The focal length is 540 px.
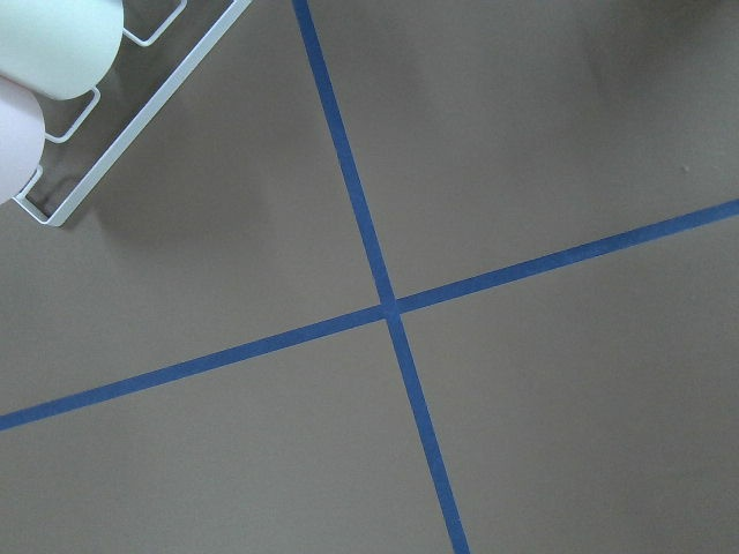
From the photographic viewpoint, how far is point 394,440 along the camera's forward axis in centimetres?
35.4

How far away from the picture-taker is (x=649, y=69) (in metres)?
0.346

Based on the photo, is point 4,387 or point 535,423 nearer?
point 535,423

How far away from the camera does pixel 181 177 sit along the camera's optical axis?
36.8 centimetres

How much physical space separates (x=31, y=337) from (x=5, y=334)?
2.0 cm

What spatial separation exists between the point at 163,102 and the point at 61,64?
0.322ft

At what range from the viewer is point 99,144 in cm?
37.2

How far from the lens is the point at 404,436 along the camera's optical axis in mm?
353

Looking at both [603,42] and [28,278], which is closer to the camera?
[603,42]

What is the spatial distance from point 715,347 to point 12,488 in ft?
1.579

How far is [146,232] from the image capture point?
0.369 metres

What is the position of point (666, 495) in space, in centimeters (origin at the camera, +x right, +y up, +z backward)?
(18.9, -13.7, -34.0)

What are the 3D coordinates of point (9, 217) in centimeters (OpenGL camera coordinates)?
(-25.4, 4.4, -37.7)

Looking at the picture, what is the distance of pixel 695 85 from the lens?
343 millimetres

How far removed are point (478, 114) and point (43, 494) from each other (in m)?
0.395

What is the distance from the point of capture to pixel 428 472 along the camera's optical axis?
1.153 ft

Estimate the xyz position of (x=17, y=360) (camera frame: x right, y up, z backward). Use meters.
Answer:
(-0.246, -0.056, -0.374)

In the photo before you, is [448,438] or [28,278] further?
[28,278]

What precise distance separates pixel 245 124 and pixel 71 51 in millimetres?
116

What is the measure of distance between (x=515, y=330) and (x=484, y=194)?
0.091m

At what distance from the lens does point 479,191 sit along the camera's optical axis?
13.87 inches
